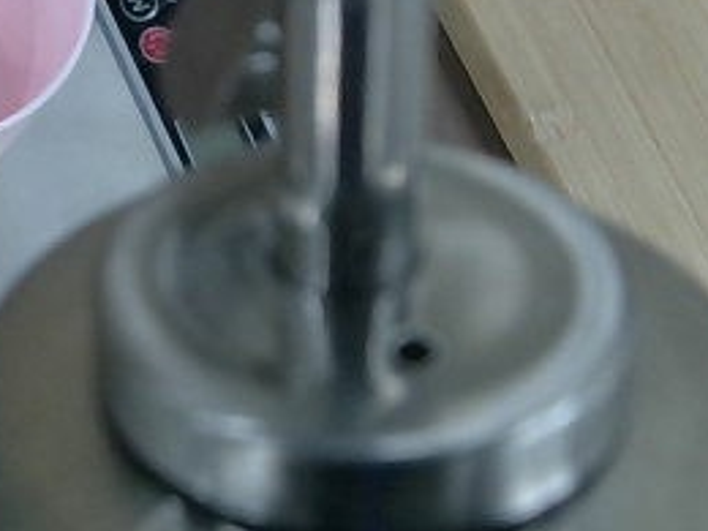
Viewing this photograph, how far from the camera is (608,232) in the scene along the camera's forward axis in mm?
132

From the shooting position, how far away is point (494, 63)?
0.420 m

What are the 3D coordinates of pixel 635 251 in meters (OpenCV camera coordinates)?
(0.029, -0.002, 0.136)

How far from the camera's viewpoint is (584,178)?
424 millimetres

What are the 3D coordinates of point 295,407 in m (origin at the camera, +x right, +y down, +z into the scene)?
(-0.005, 0.012, 0.109)

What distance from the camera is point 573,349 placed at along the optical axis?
115 millimetres

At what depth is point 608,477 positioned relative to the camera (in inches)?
4.66

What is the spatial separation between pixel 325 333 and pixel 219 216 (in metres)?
0.018

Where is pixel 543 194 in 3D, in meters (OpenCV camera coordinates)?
(0.019, -0.007, 0.133)

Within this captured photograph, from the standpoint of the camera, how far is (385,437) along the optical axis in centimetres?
10.8

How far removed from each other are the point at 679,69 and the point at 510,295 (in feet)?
1.134

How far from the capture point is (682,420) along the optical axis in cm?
12.6

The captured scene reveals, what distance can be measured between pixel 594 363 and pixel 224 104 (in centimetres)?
4.6

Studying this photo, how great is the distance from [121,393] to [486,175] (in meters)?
0.045

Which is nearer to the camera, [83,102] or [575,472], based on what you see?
[575,472]

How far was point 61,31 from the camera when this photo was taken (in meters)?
0.273

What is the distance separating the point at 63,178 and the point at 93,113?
0.069 feet

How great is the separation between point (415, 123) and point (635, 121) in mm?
337

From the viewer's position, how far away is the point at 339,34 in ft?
0.340
